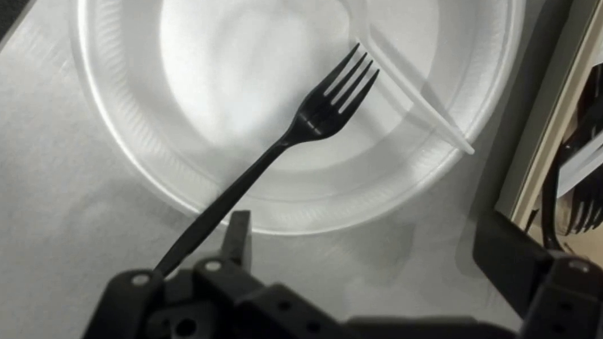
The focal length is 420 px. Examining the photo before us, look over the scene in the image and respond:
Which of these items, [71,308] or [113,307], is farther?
[71,308]

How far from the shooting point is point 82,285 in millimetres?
275

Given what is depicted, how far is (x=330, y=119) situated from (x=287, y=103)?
0.028 m

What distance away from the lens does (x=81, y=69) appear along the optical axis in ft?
0.639

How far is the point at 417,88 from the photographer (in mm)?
256

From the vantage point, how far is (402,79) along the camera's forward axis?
24.9 centimetres

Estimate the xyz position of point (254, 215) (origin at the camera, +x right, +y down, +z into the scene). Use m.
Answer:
(-0.029, 0.029, 0.256)

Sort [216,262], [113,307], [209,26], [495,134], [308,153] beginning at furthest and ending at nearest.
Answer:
1. [495,134]
2. [308,153]
3. [209,26]
4. [216,262]
5. [113,307]

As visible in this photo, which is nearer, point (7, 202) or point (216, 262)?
point (216, 262)

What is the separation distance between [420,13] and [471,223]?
164mm

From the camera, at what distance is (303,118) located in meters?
0.237

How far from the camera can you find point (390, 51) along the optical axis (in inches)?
9.62

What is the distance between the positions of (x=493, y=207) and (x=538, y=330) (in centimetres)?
25.2

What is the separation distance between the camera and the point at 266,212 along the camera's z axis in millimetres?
259

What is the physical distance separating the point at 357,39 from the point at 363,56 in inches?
0.42

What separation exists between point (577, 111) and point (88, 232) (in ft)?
1.048

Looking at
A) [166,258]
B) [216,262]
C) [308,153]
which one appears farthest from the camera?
[308,153]

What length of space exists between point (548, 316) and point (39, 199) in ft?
0.846

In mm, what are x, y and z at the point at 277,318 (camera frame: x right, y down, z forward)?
(-5, 31, 87)

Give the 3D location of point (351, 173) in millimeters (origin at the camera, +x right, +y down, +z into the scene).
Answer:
(32, 2, 270)

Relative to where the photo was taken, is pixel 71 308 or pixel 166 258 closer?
pixel 166 258

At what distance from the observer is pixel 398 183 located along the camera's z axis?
261mm

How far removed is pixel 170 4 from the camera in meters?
0.210
